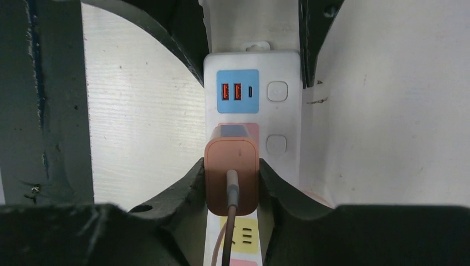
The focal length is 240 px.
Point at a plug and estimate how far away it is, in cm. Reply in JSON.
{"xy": [230, 152], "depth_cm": 11.5}
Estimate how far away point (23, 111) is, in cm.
26.5
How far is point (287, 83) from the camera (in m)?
0.179
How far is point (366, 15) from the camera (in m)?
0.185
